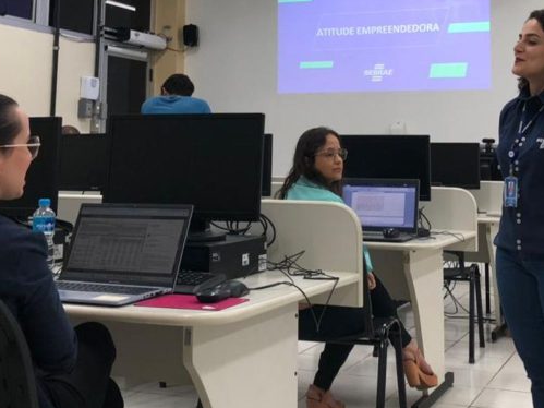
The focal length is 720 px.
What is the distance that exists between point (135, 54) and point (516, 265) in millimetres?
6131

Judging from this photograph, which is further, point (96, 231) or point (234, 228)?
point (234, 228)

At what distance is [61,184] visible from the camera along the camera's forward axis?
3.46 m

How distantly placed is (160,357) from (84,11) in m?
5.56

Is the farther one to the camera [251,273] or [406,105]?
[406,105]

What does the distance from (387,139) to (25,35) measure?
12.3 feet

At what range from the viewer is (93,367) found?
148 centimetres

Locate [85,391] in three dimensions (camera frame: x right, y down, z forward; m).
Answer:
(-0.37, 0.37, 1.45)

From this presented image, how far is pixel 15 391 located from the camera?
1.21 m

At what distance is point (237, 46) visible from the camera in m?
7.45

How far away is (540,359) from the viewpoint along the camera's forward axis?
6.27ft

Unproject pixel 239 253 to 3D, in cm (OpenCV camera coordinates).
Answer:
(-9, 14, 210)

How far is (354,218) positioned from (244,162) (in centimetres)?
38

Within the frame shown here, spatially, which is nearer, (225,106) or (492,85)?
(492,85)

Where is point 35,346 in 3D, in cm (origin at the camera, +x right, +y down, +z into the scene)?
(-41, 25, 128)

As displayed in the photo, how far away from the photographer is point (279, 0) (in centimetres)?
723

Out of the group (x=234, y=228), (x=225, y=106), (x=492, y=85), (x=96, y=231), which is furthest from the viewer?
(x=225, y=106)

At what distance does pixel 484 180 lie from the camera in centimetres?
475

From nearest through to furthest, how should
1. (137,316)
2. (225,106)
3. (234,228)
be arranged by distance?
(137,316), (234,228), (225,106)

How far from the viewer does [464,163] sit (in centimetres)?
428

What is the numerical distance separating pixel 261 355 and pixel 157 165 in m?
0.71

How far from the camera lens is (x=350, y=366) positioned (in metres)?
3.80

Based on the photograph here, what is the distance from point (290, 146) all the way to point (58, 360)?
5.94 metres
